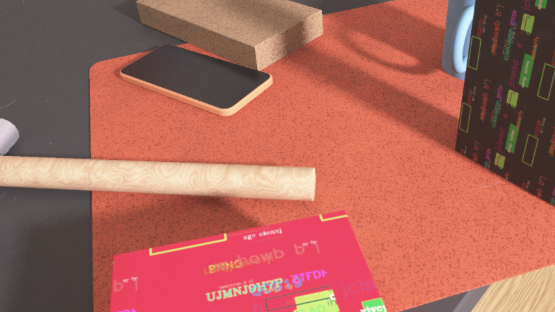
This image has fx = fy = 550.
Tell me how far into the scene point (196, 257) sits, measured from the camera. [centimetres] Looking through the camera, point (196, 257) is about 29.3 centimeters away.
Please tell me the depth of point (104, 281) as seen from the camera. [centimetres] The distance between the lens and point (104, 281) is 36.8 centimeters.
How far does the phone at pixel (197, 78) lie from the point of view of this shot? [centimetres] From where the picture was taken, the phone at pixel (197, 78) is about 55.1 centimeters away.
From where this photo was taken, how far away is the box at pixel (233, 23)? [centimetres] Relative to the camera, the box at pixel (233, 23) sits at a depth of 59.6 centimeters.
